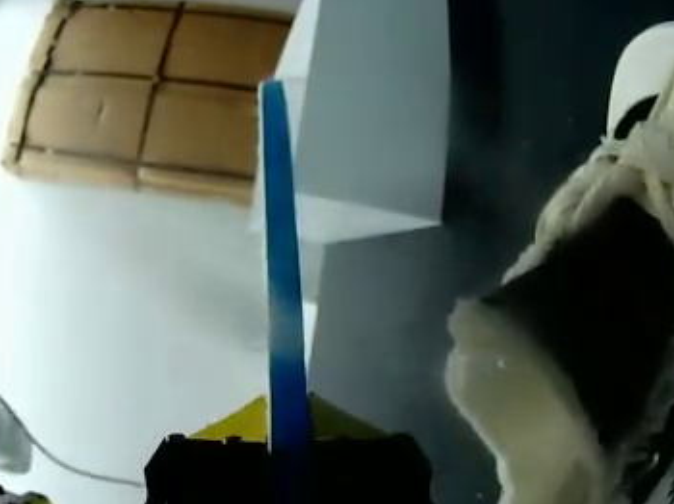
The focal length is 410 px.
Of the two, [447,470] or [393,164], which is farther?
[393,164]

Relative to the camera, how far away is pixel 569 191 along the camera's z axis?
12.1cm

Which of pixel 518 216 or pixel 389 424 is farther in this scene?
pixel 389 424

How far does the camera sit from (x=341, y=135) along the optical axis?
0.334 meters

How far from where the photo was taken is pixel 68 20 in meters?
1.249

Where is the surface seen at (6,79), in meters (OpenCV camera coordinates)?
(-1.440, -0.786, 1.248)

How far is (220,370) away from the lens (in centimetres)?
146.3

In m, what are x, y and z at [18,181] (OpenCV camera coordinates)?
(-1.278, -0.293, 1.266)

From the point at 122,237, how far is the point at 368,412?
1289mm

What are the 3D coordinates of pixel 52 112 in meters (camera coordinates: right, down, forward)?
(-1.074, -0.548, 1.223)

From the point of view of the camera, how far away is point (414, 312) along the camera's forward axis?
0.383 m

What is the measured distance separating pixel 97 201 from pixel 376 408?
1394mm

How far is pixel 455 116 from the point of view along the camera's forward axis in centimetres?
35.6

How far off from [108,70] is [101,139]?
0.297 metres

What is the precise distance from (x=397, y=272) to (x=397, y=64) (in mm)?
214

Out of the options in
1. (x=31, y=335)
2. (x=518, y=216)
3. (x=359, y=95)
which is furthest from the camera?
(x=31, y=335)

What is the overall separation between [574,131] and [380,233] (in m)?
0.293

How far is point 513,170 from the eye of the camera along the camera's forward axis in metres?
0.271

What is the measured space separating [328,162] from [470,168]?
4.73 inches

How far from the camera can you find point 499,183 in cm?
28.6

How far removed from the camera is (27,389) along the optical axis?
1.225 m

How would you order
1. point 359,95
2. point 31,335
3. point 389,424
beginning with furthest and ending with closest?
1. point 31,335
2. point 389,424
3. point 359,95
